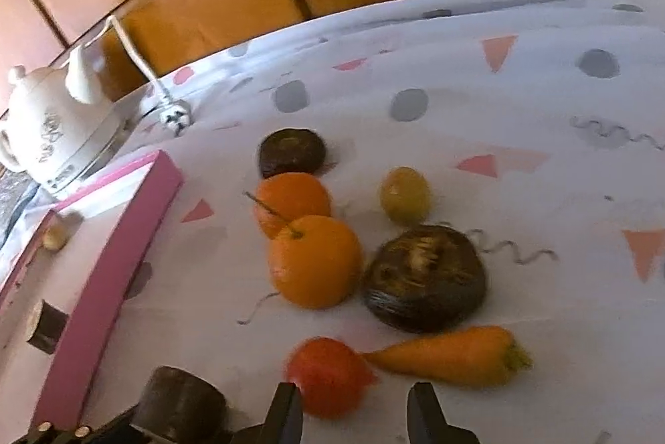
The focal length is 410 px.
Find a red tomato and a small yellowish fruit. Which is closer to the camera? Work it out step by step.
Red tomato: at (330, 376), depth ≈ 14.0 cm
Small yellowish fruit: at (404, 194), depth ≈ 18.4 cm
Comparison: 14.0 < 18.4
Closer: red tomato
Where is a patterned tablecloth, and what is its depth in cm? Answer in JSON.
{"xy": [663, 191], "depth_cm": 15.2}
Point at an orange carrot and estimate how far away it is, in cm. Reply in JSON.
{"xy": [449, 355], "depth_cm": 13.3}
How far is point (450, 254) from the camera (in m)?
0.149
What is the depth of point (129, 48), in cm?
32.9
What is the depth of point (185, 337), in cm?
19.8
